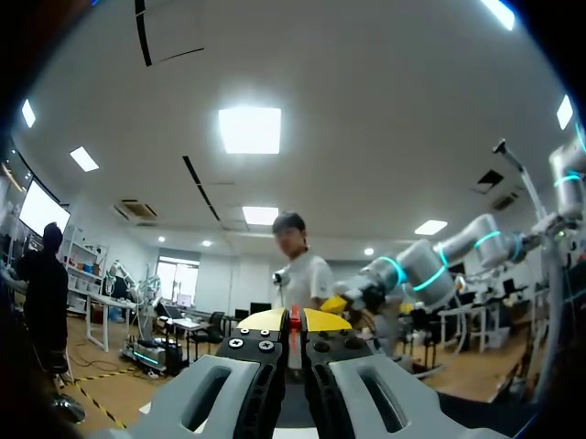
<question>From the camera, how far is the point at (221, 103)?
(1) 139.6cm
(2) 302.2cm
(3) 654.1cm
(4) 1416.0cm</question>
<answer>1</answer>
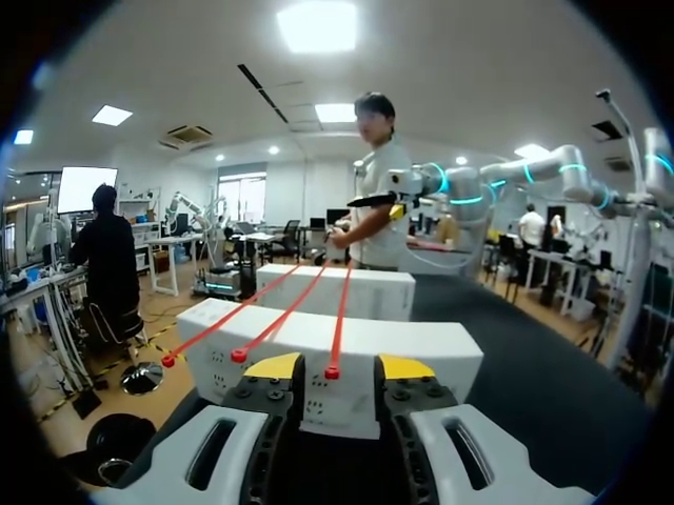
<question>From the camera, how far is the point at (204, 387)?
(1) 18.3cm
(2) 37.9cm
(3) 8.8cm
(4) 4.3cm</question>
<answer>1</answer>
